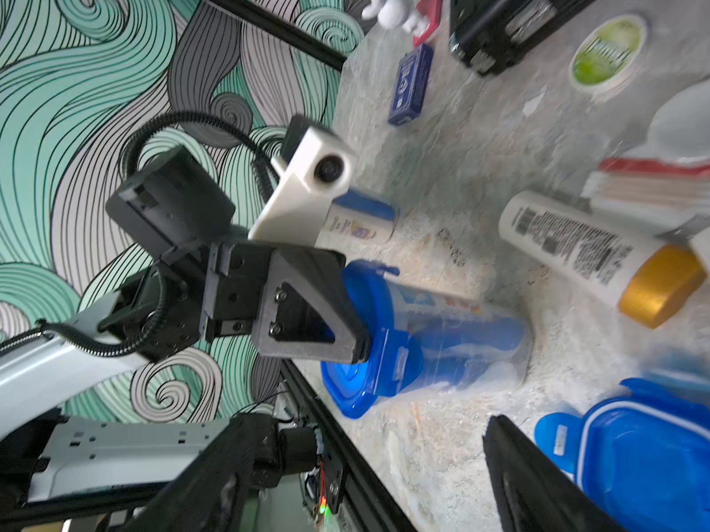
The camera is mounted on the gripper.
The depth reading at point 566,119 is 23.7 cm.
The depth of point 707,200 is 16.0 cm.
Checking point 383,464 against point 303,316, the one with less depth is point 303,316.
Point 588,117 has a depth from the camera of 22.4 cm.
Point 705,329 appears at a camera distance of 15.2 cm.
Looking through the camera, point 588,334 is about 19.8 cm away.
